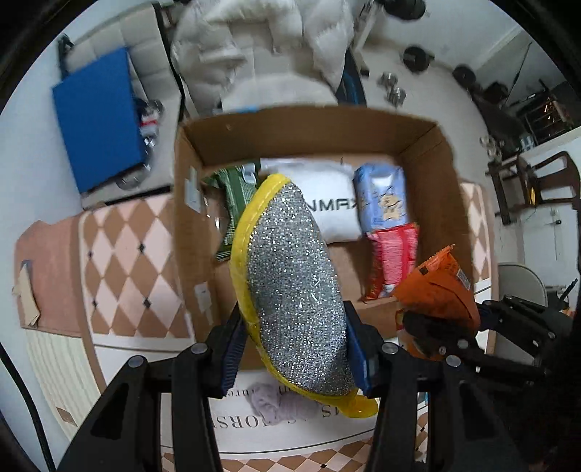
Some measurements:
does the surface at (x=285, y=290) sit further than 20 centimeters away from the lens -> no
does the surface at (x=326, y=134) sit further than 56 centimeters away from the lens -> no
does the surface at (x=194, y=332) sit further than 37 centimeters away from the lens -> no
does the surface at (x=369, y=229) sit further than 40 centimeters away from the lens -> no
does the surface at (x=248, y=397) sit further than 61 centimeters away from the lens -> no
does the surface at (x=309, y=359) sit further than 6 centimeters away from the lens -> yes
